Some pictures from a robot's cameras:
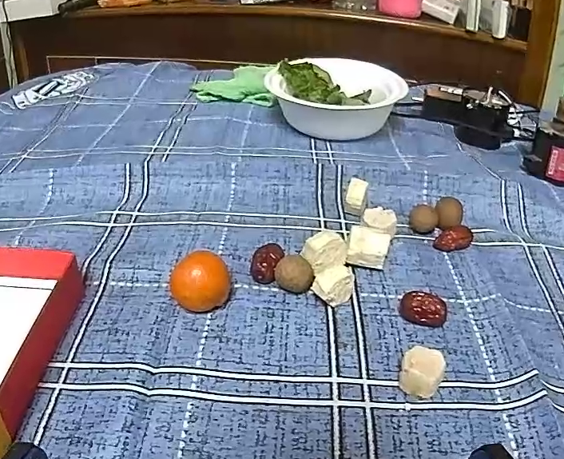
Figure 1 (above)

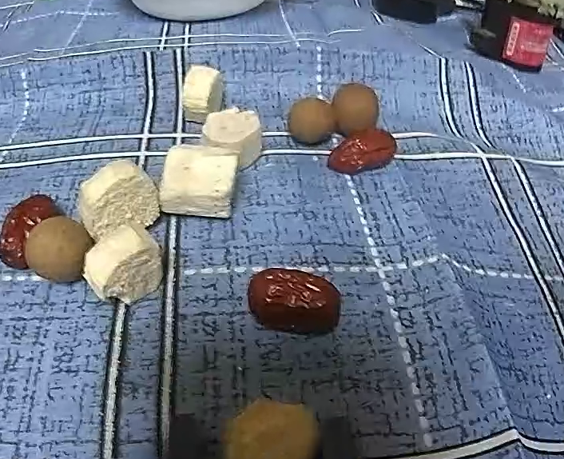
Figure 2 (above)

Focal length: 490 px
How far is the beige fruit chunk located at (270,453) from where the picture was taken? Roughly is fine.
10 cm.
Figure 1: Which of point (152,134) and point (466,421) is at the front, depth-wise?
Point (466,421).
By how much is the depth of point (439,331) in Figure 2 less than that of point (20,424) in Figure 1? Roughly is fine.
5 cm.
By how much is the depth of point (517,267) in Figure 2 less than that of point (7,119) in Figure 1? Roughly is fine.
38 cm.
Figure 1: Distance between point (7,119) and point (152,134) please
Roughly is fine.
23 cm.
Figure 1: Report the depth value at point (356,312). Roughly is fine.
28 cm.
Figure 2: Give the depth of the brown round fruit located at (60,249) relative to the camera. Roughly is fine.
14 cm.
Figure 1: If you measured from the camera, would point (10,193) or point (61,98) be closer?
Point (10,193).
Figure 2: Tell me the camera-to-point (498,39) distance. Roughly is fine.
32 cm.
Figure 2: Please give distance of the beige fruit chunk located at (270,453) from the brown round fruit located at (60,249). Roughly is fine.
9 cm.
